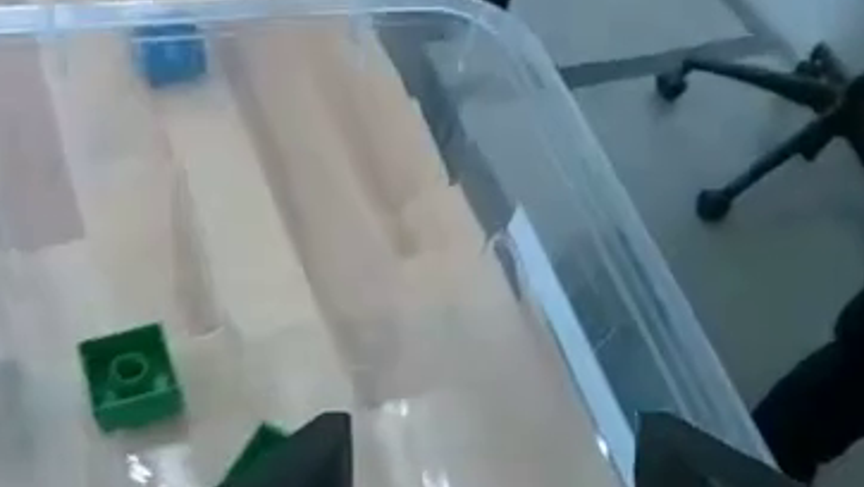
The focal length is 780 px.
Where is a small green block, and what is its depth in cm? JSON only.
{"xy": [125, 359], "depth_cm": 29.4}
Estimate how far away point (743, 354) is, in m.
1.478
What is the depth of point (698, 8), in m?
2.135
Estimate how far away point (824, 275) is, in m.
1.634
